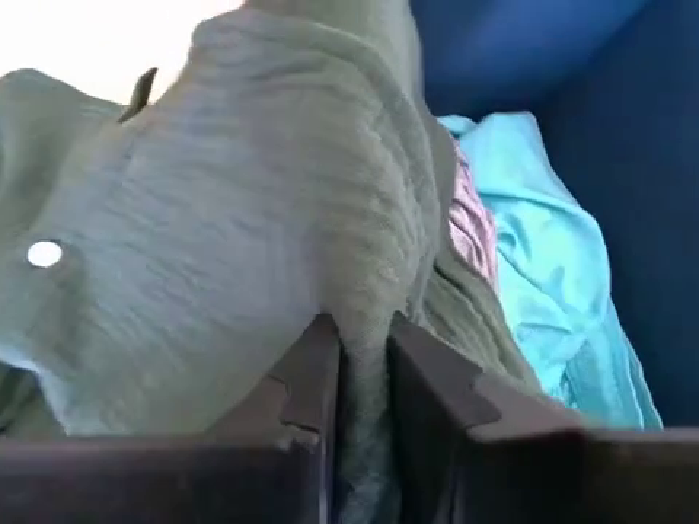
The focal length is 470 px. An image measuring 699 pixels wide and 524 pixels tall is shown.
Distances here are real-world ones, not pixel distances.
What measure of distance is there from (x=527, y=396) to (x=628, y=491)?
32 mm

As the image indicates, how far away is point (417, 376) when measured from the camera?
7.6cm

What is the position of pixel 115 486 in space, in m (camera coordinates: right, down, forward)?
(-0.017, 0.016, 0.033)

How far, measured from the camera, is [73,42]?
0.33 m

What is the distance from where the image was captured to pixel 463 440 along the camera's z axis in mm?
60

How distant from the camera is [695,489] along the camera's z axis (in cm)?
3.7

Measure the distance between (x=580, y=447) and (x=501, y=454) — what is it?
0.01m

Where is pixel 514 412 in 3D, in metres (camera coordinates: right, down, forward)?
(0.021, 0.020, 0.063)

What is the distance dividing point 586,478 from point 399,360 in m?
0.05

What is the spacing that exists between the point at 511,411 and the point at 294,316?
6.1cm

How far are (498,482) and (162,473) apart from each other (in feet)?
0.12

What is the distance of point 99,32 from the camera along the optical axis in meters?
0.34

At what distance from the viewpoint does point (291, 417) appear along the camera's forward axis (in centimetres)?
6.0

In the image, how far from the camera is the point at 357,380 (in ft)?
0.30

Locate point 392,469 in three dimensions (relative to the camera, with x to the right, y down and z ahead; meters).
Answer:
(0.008, 0.039, 0.089)

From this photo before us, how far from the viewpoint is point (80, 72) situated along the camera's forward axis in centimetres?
32.3

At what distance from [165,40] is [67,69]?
8.1 cm

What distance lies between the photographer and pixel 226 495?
3.4 cm
